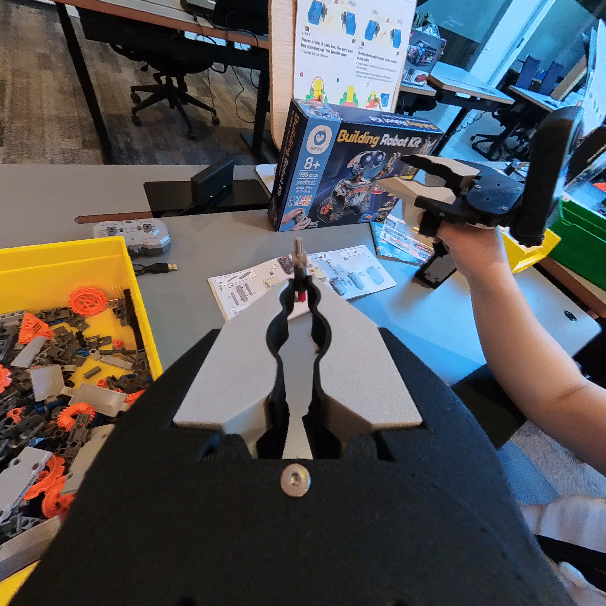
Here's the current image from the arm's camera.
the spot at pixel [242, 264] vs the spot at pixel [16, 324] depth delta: 6.4 inches.
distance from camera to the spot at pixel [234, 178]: 24.4 inches.
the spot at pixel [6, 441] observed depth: 8.9 inches.
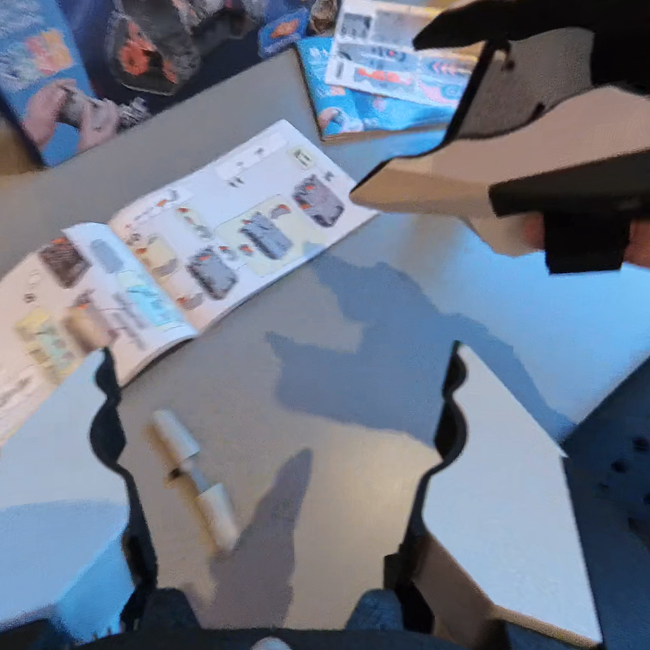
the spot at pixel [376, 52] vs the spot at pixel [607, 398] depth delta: 5.4 inches.
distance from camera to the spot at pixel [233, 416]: 10.5 inches.
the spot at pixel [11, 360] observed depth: 10.3 inches.
